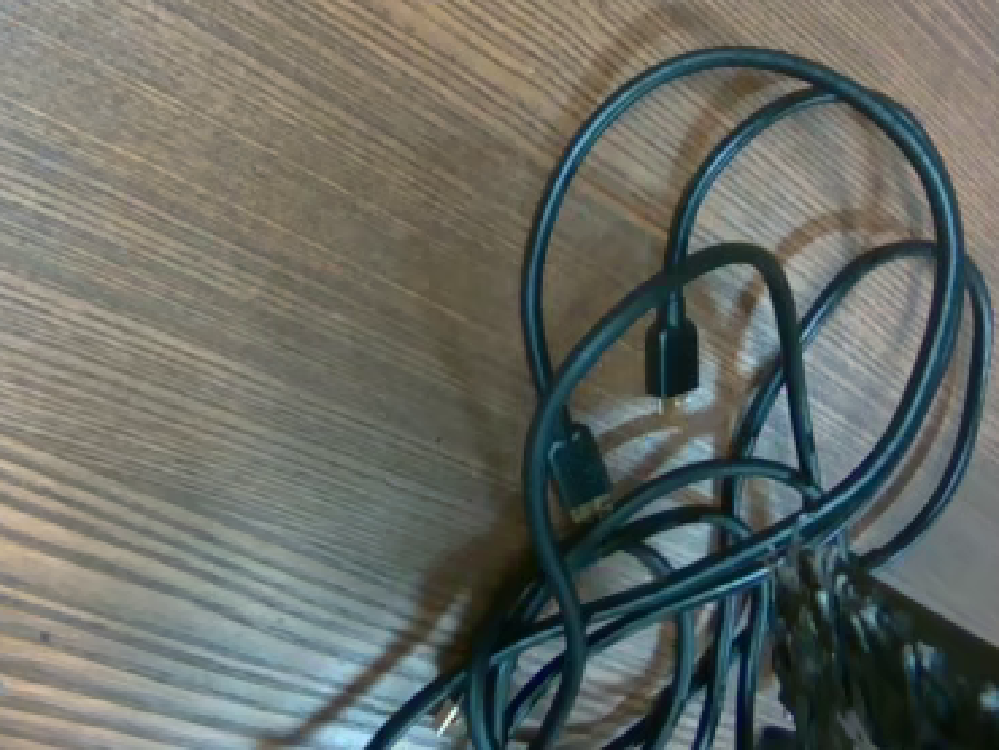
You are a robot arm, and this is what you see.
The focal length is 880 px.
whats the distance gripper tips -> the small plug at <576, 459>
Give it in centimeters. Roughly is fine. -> 17 centimeters.
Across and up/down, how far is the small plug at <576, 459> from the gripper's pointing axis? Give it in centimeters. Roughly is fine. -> 5 centimeters right, 9 centimeters down.
